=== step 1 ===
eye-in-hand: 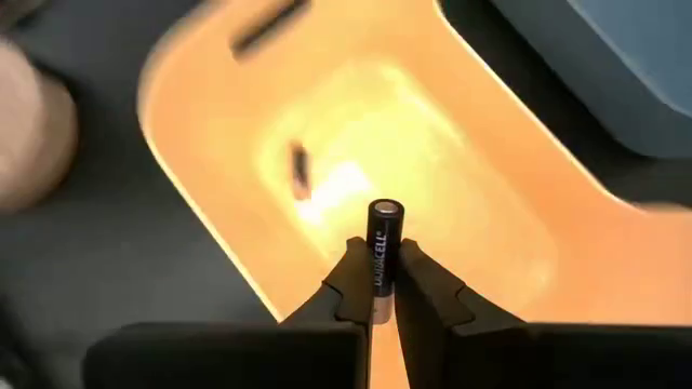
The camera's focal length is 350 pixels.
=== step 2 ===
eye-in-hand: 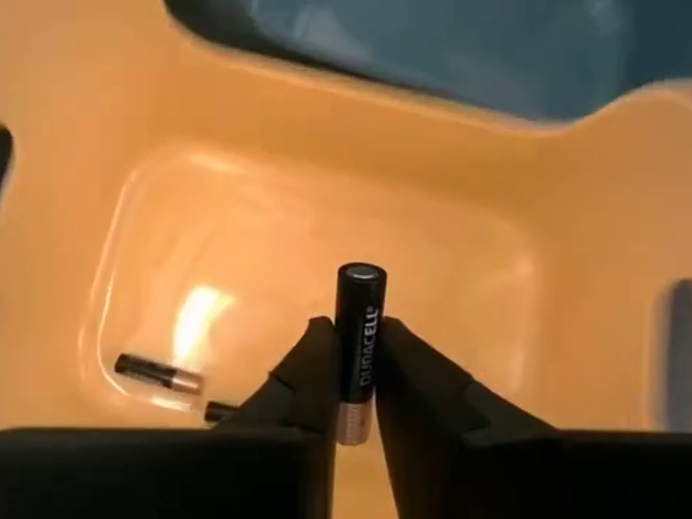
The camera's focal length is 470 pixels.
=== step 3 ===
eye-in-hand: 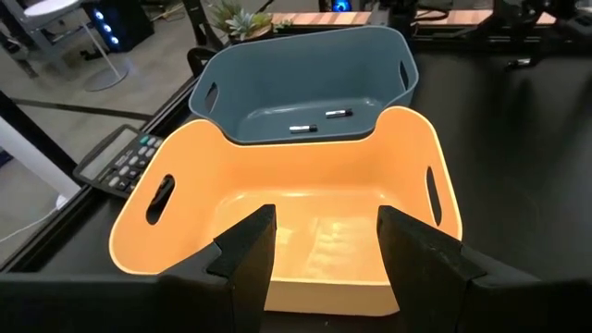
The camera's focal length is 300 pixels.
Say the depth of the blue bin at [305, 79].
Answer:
0.571 meters
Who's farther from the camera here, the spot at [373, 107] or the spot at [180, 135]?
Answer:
the spot at [373, 107]
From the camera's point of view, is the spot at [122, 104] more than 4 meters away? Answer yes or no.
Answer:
no
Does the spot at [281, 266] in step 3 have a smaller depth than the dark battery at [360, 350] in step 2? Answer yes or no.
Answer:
no
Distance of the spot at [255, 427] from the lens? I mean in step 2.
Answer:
0.059 meters
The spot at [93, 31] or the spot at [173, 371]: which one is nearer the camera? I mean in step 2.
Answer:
the spot at [93, 31]
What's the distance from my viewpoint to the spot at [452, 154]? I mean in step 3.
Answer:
0.443 meters
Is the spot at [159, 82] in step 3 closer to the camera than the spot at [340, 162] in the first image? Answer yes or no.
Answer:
no
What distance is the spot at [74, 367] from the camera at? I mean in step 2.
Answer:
0.222 meters
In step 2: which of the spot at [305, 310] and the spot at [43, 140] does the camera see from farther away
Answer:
the spot at [305, 310]
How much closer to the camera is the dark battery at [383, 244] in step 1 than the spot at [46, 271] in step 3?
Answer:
0.310 meters
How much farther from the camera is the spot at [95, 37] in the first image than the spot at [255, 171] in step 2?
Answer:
0.041 meters
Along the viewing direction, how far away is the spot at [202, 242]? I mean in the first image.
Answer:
0.280 meters
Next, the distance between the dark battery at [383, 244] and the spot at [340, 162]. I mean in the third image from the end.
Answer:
0.188 meters
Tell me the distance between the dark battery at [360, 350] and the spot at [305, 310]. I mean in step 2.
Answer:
0.161 meters
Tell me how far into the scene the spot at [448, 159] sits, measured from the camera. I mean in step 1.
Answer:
0.277 meters
